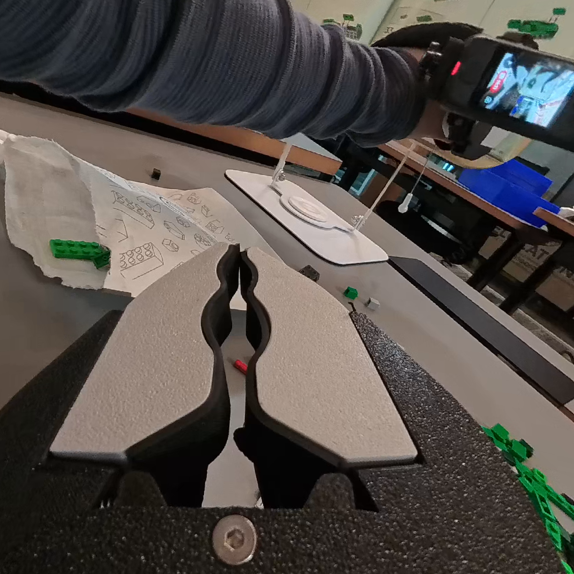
Let me know the depth of the green brick plate seen at (80, 252). Reply in plain English. Answer: The green brick plate seen at (80, 252) has a depth from the camera of 215 mm.
Estimate the camera's range to point (38, 222). Reply in plain English. Answer: In this image, the depth of point (38, 222) is roughly 221 mm.
Which of point (153, 233) or point (66, 338) is the shorter distance from the camera? Reply in plain English. Answer: Out of point (153, 233) and point (66, 338), closest to the camera is point (66, 338).
I want to know how far point (416, 356) is from the camera. Reply in plain English. Answer: The scene depth at point (416, 356) is 359 mm.
distance point (416, 356) and the green brick plate seen at (80, 252)
Reply in plain English. Answer: The straight-line distance between point (416, 356) and the green brick plate seen at (80, 252) is 291 mm.
